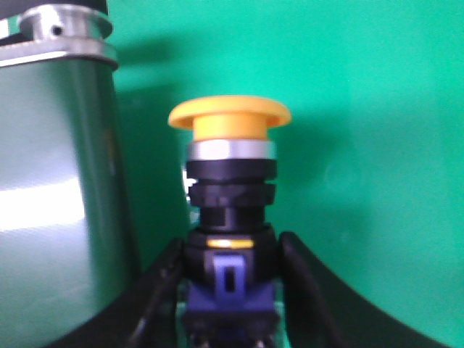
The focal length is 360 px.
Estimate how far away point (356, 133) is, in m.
0.17
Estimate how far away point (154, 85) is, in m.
0.17
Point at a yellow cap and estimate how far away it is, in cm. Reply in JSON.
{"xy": [220, 116], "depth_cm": 10.6}
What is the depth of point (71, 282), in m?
0.10
